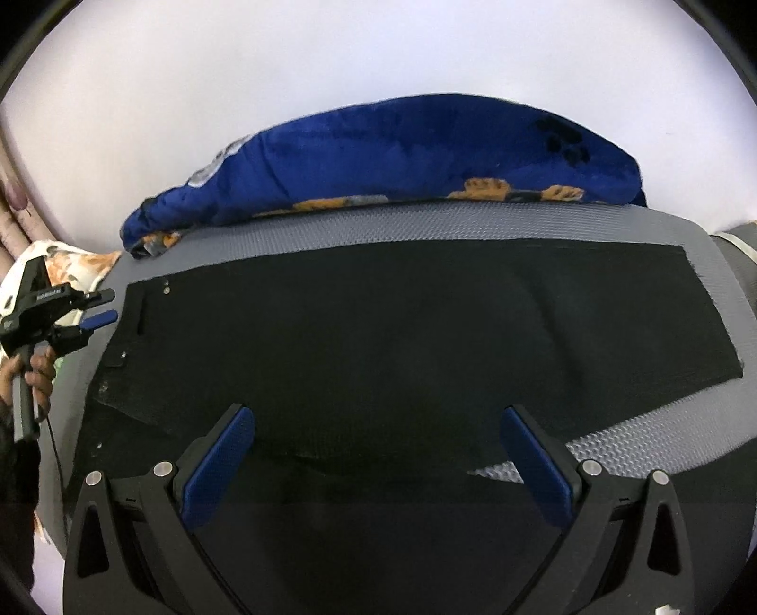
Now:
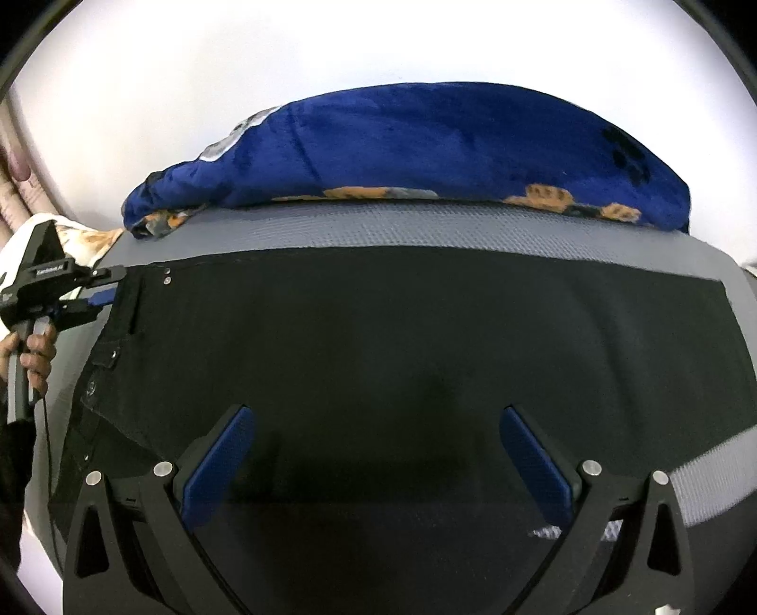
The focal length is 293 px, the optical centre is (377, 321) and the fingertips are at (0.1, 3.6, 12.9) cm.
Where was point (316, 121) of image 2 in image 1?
[281, 147]
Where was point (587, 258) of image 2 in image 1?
[528, 236]
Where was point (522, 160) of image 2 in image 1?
[457, 159]
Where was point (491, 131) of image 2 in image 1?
[428, 138]
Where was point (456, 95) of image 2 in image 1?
[396, 111]
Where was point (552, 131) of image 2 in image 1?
[484, 130]
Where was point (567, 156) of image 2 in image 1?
[500, 150]
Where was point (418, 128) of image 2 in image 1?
[365, 144]
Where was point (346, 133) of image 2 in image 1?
[307, 154]
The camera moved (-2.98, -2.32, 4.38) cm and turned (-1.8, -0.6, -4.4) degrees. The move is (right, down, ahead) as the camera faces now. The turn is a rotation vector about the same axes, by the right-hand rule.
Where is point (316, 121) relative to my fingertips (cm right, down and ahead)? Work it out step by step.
In image 1: (281, 147)
Lens distortion: too large to triangulate
Depth by eye ≈ 21.6 cm
Right of the camera ≈ -5.5 cm
Down from the camera ≈ -18.1 cm
From the fingertips = (right, down, depth) - fingertips = (-5.5, -18.1, 21.6) - (0.1, 3.6, 12.9) = (-5.6, -21.7, 8.7) cm
Between the fingers? no
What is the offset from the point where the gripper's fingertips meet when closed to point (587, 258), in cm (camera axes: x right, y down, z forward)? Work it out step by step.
In image 1: (528, 236)
Lens distortion: too large to triangulate
Depth by eye ≈ 20.7 cm
Right of the camera ≈ 18.8 cm
Down from the camera ≈ -5.6 cm
From the fingertips = (right, down, depth) - fingertips = (18.8, -5.6, 20.7) - (0.1, 3.6, 12.9) = (18.7, -9.2, 7.8) cm
Between the fingers? no
